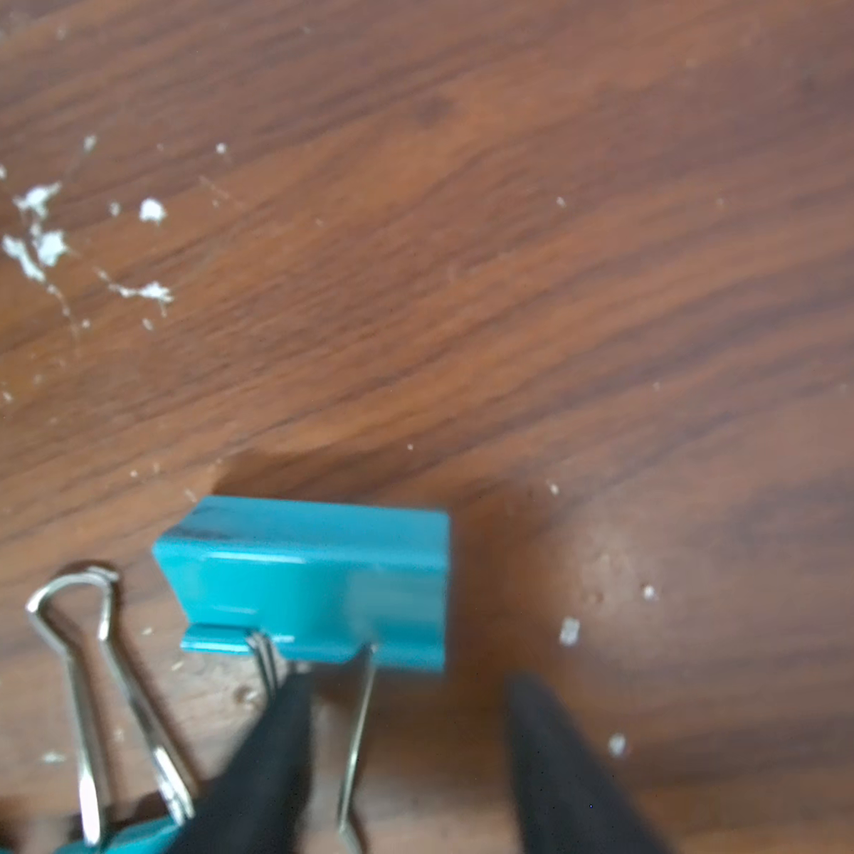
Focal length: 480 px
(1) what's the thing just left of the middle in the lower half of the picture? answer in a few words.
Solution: a binder clip
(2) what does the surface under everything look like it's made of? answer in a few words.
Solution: brown wood or wood-look laminate
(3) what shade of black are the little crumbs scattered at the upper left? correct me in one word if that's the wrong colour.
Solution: white
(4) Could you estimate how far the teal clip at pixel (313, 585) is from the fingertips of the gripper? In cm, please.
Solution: roughly 3.1 centimetres
